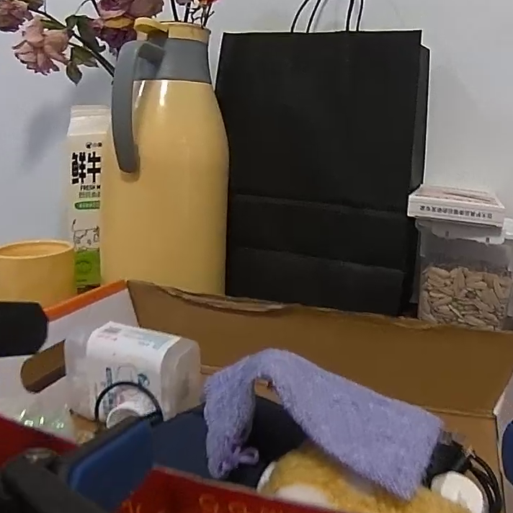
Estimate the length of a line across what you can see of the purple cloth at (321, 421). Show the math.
Actual size ≈ 11.8 cm
Opposite edges: (204, 408), (440, 435)
Size in pixels = √((440 - 204)² + (435 - 408)²) = 238 px
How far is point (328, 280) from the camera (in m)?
0.60
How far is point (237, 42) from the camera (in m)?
0.59
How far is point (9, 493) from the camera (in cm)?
7.6
